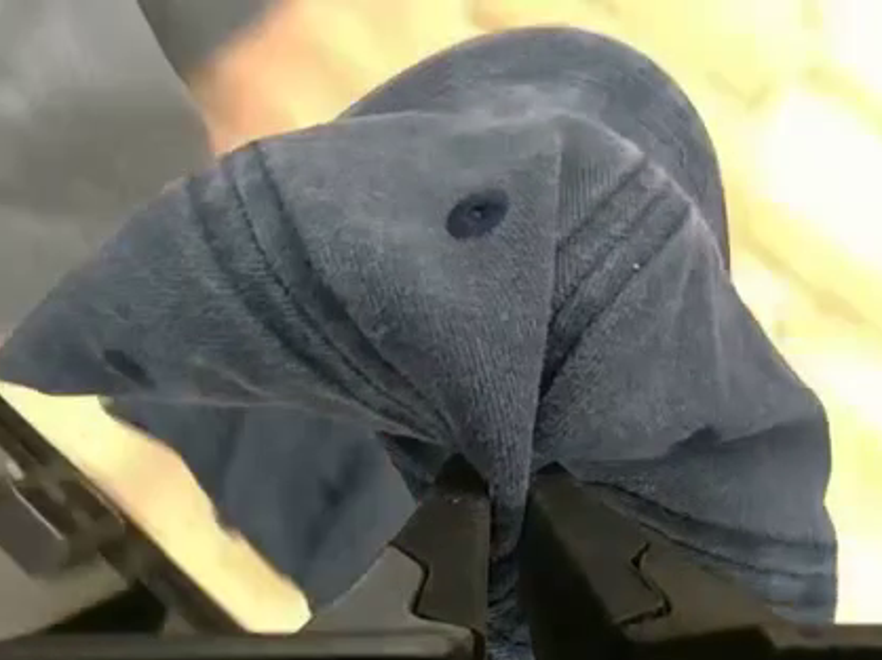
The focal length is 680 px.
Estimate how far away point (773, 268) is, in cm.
32.9
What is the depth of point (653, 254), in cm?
11.6
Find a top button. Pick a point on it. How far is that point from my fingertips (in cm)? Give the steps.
Where the fingertips would meet: at (513, 493), depth: about 10.9 cm
Top button: at (477, 216), depth: about 11.4 cm
Ahead = object depth - fingertip depth = 11.4 - 10.9 = 0.5 cm
Right of the fingertips: about -0.5 cm
Down from the fingertips: about -4.5 cm
Distance = sqrt(ahead^2 + right^2 + down^2) = sqrt(0.5^2 + (-0.5)^2 + (-4.5)^2) = 4.6 cm
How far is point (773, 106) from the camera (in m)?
0.333
